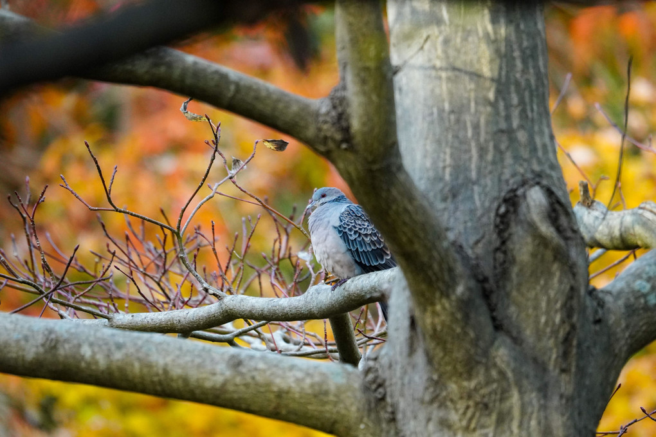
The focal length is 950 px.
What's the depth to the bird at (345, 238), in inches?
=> 81.3 in.
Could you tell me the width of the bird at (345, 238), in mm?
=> 141 mm.
